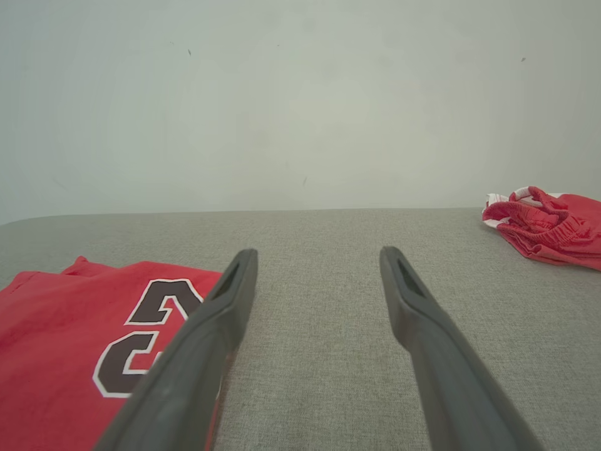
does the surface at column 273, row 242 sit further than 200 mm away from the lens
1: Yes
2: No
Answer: 1: Yes
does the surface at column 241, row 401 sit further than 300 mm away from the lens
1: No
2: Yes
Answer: 1: No
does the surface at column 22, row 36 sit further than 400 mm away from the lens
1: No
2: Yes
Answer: 2: Yes
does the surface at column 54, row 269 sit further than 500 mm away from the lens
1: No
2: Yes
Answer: 1: No
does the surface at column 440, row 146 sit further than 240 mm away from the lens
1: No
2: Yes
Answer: 2: Yes
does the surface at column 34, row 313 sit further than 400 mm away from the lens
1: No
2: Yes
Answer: 1: No
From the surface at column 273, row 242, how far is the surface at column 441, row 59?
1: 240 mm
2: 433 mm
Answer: 2: 433 mm
